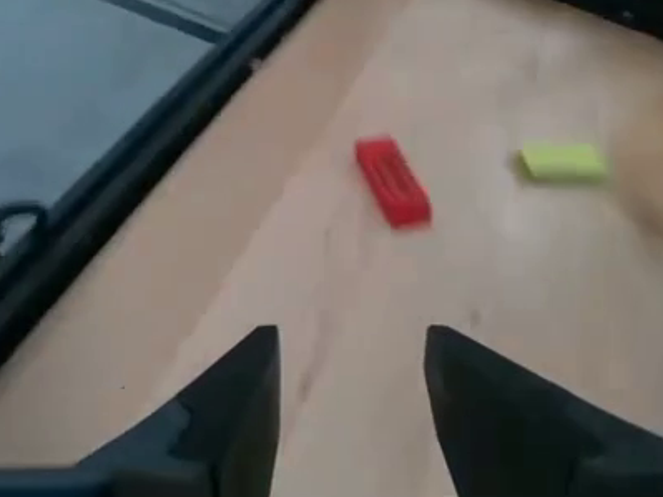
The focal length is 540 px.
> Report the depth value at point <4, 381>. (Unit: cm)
about 16.3 centimeters
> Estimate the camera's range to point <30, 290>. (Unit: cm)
about 17.6 centimeters
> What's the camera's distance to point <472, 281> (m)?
about 0.221 meters
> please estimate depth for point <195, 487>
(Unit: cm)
about 4.9 centimeters
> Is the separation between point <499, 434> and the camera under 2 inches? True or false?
false
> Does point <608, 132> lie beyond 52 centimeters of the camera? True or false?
false
